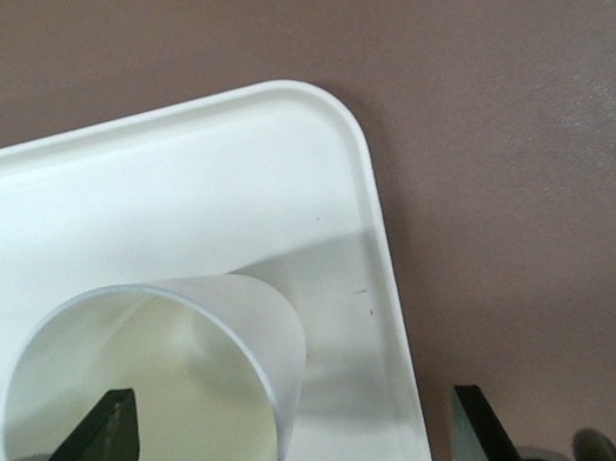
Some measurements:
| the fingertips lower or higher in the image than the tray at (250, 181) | Lower |
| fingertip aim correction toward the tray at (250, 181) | Left 0.019 m / up 0.062 m |
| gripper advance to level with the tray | 0.054 m |
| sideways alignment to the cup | Left 0.037 m |
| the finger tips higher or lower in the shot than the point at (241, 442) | Higher |
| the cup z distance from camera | 0.211 m |
